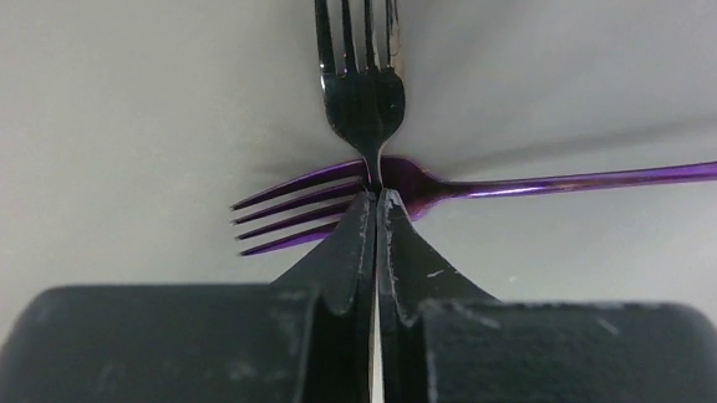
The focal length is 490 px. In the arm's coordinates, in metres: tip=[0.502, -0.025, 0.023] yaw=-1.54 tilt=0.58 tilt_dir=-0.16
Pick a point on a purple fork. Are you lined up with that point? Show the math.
Purple fork: pixel (421, 189)
Going straight down, the gripper lands at: (376, 200)
Gap right in the picture ≈ 0.014 m
Gap up in the picture ≈ 0.004 m
Picture right, in the arm's axes = (cos(yaw), sin(yaw)) = (cos(-1.54), sin(-1.54)) = (0.031, -1.000)
Picture up, in the arm's axes = (-sin(yaw), cos(yaw)) = (1.000, 0.031)
Move = gap right · picture right + gap up · picture up = 0.014 · (0.031, -1.000) + 0.004 · (1.000, 0.031) = (0.004, -0.014) m
Goal = tip + move = (0.502, -0.025) + (0.004, -0.014) = (0.506, -0.039) m
Distance to move = √(0.004² + (-0.014)²) = 0.015 m
Lined up (within 0.02 m)? 0.015 < 0.02, so yes
